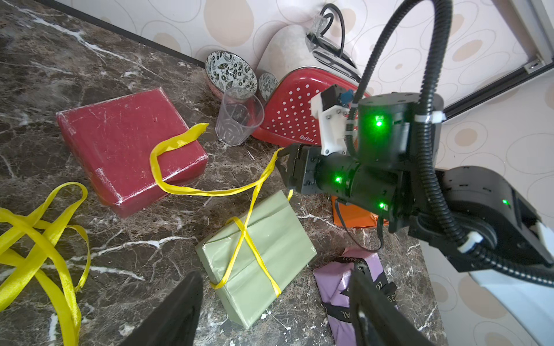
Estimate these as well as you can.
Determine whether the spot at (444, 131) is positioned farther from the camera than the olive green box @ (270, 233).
yes
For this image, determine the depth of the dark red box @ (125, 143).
258 mm
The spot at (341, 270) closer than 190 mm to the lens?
no
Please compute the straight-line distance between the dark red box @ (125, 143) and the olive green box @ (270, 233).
244 mm
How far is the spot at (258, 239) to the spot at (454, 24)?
620 mm
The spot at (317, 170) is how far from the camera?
273 mm
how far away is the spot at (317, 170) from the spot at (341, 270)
221 mm
